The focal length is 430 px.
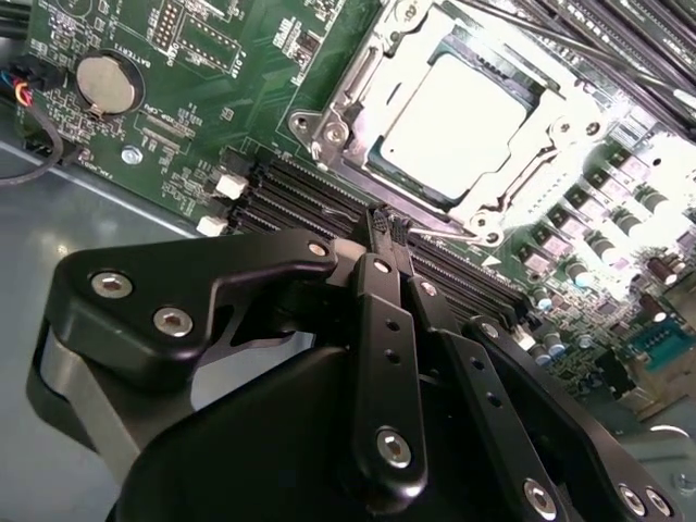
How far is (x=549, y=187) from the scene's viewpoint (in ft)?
0.572

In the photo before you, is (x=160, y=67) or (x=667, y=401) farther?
(x=667, y=401)

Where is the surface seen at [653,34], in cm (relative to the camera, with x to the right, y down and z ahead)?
(10.1, -7.4, 14.1)

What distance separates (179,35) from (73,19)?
1.42 inches

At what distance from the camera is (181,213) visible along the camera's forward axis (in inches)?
7.30

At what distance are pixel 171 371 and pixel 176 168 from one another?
12.5 centimetres

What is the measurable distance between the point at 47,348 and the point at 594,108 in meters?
0.178

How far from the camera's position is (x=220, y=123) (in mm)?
163

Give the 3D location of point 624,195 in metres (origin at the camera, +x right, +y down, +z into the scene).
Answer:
(0.113, -0.025, 0.173)

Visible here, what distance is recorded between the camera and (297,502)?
5.9cm

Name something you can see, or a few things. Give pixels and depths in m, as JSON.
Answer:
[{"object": "thin silvery rod", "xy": [446, 231], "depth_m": 0.185}, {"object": "coin battery", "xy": [107, 83], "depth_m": 0.150}, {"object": "cpu cover", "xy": [541, 147], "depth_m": 0.163}]

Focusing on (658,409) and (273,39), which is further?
(658,409)

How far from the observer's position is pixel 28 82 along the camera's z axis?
0.141m

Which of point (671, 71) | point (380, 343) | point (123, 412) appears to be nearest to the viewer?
point (123, 412)

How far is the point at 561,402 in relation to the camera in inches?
3.90

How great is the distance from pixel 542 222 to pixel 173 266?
15.5cm

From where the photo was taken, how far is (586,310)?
21.0 cm

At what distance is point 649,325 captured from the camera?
0.212 metres
